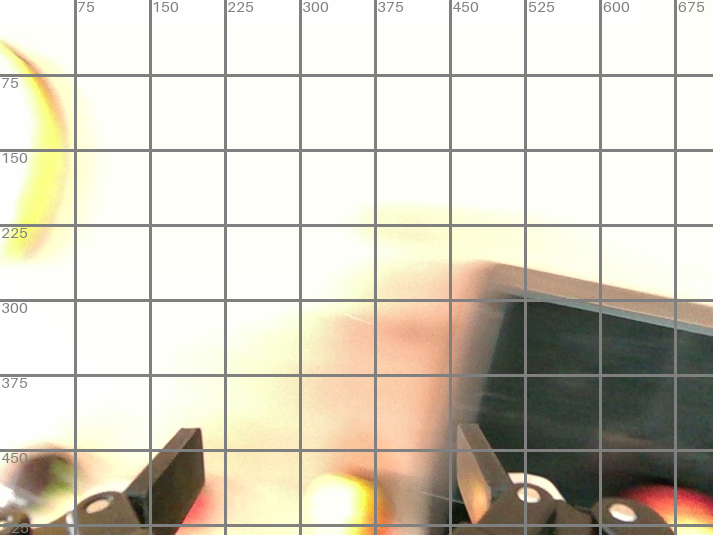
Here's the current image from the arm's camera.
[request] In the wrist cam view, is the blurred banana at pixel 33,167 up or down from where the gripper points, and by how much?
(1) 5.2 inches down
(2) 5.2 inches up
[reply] (2)
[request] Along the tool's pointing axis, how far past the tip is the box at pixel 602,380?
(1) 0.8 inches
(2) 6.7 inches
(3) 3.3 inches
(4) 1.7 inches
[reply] (2)
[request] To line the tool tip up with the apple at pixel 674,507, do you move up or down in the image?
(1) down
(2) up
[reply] (1)
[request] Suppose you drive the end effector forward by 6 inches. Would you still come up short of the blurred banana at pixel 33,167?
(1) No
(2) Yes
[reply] (2)
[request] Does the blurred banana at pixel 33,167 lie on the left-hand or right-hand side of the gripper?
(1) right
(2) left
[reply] (2)
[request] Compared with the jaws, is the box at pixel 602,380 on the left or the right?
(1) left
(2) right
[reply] (2)
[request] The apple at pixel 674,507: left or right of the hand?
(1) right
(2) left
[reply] (1)
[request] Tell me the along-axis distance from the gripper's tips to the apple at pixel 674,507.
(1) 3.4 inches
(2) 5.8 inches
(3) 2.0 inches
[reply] (2)
